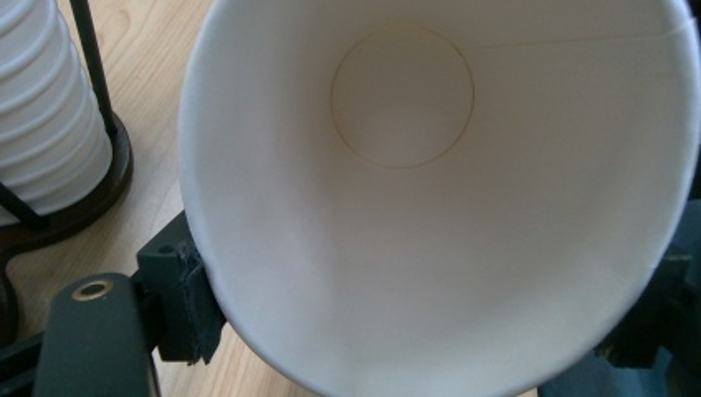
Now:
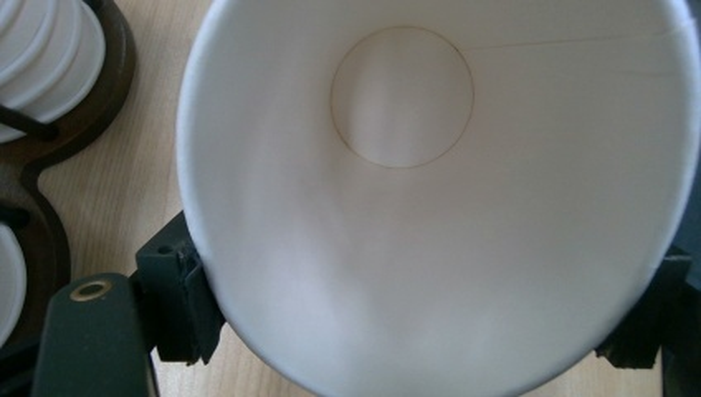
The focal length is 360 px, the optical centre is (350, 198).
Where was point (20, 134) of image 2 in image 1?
[15, 221]
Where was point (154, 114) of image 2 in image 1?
[135, 220]
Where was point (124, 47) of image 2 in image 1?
[126, 165]
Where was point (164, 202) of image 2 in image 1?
hidden
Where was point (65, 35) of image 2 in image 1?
[88, 153]
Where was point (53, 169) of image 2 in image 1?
[26, 256]
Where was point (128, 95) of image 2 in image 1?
[116, 201]
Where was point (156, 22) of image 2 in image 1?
[154, 150]
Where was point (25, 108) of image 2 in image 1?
[32, 202]
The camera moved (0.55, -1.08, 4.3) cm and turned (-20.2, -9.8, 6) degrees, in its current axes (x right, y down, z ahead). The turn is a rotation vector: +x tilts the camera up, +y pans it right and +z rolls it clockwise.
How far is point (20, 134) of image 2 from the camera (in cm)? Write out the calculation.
Same point in image 1: (15, 221)
Lens distortion: small
Without the rotation = (15, 221) rotated by (20.2, 9.8, -6) degrees = (107, 125)
Disparity in x = 107 - 20 = 87 px
Pixels from centre = 107 - 350 = -243 px
Depth = (focal length * move right - pixels from centre * move ahead) / disparity = (360 * 0.55 - (-243) * 4.3) / 87 = (198 - (-1044.9)) / 87 = 1242.9 / 87 = 14.3 cm
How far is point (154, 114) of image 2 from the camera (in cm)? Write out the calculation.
Same point in image 1: (135, 220)
Lens distortion: small
Without the rotation = (135, 220) rotated by (20.2, 9.8, -6) degrees = (204, 112)
Disparity in x = 204 - 154 = 50 px
Pixels from centre = 204 - 350 = -146 px
Depth = (focal length * move right - pixels from centre * move ahead) / disparity = (360 * 0.55 - (-146) * 4.3) / 50 = (198 - (-627.8)) / 50 = 825.8 / 50 = 16.5 cm
